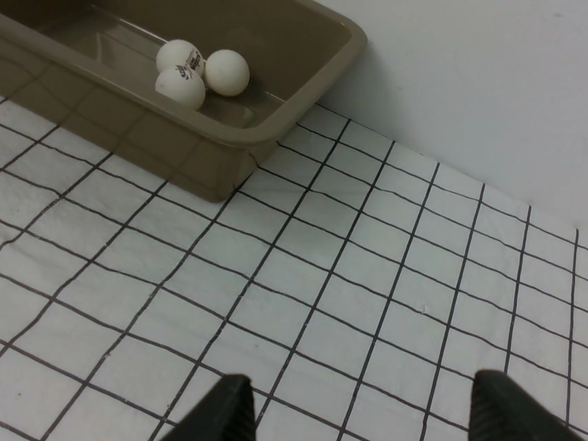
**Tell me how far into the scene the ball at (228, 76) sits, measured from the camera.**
From the look of it, the ball at (228, 76) is 54.0 cm from the camera.

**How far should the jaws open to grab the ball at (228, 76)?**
The ball at (228, 76) is roughly 3.8 cm across.

